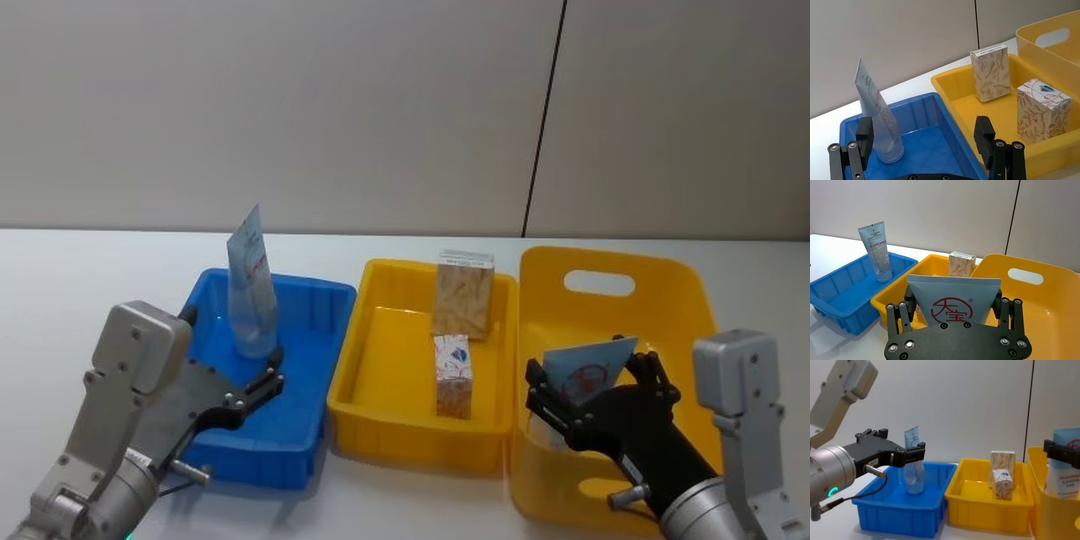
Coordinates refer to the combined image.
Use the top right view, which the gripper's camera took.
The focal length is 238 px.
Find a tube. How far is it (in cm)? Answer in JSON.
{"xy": [878, 121], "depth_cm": 29.3}
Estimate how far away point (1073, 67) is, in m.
0.32
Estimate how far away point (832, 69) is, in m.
0.46
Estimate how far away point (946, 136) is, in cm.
35.7
